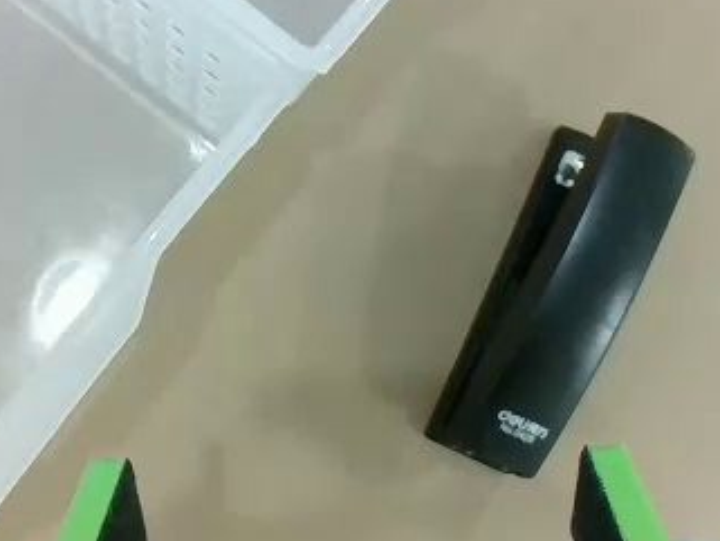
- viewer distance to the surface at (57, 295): 24.8 cm
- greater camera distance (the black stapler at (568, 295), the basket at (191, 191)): The black stapler
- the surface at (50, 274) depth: 24.9 cm
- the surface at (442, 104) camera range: 27.9 cm
